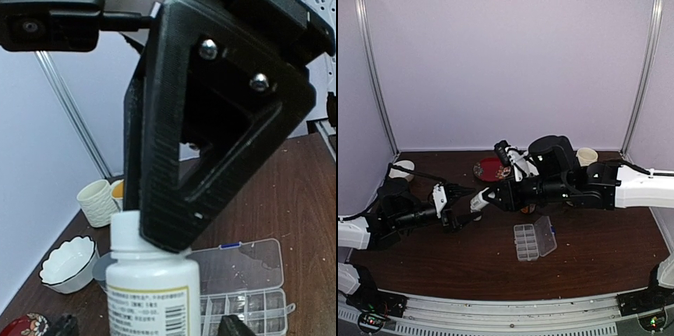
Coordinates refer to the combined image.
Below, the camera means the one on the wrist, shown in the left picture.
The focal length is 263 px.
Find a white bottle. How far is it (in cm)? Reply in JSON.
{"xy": [151, 310], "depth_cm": 7.7}
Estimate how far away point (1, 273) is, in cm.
56.1
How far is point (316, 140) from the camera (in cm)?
54.3
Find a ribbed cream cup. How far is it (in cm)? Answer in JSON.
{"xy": [98, 202], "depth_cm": 61.4}
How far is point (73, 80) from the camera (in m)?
0.812
